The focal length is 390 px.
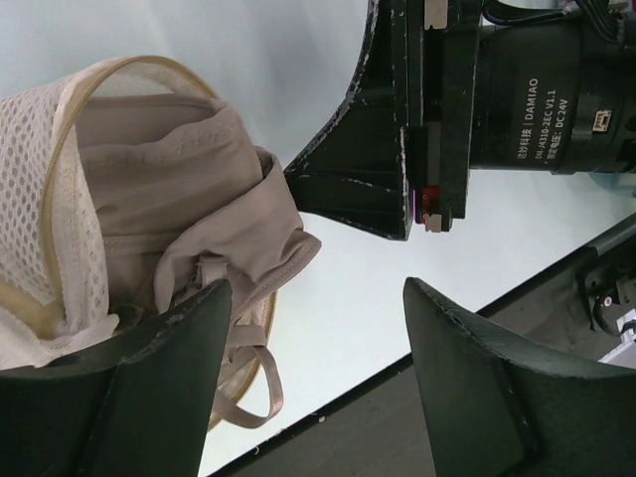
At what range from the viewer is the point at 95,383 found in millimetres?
61

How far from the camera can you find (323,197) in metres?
0.186

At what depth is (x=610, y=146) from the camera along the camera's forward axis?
0.129m

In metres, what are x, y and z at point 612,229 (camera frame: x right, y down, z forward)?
(0.293, -0.010, 0.382)

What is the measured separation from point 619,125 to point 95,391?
159 millimetres

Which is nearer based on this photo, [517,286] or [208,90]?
[208,90]

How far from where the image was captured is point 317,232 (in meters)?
0.280

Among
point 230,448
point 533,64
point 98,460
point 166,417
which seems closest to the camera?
point 98,460

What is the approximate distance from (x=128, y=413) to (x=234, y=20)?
0.785 feet

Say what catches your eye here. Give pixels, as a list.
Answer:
- bra (189, 199)
- bag (40, 189)

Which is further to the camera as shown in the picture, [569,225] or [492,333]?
[569,225]

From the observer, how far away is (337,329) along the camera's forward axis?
11.66 inches

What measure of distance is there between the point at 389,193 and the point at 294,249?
0.187 feet

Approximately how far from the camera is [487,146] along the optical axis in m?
0.143

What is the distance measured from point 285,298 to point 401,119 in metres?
0.173

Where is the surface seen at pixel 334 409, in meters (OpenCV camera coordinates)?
(0.011, 0.135, 0.304)

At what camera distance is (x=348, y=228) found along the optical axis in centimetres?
28.7

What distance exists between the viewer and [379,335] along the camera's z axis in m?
0.309
